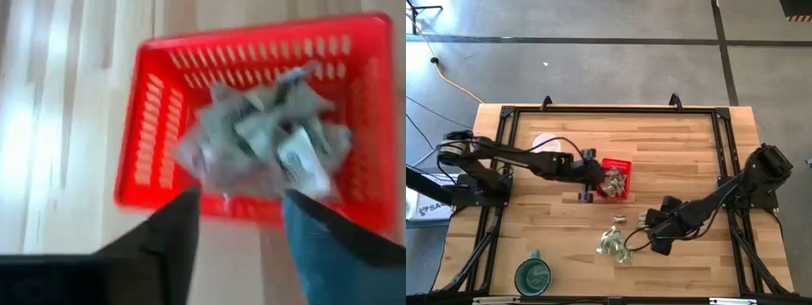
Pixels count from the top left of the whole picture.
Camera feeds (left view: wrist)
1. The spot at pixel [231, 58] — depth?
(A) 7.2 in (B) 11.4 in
A
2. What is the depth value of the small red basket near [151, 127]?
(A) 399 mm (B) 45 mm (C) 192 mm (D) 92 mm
C
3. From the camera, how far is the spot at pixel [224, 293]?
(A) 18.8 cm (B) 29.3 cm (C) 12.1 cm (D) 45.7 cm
A
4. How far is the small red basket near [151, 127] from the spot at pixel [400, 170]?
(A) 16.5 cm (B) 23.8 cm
A
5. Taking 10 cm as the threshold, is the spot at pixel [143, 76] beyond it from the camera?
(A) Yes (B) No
A
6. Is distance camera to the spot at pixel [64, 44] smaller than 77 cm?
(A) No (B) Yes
B
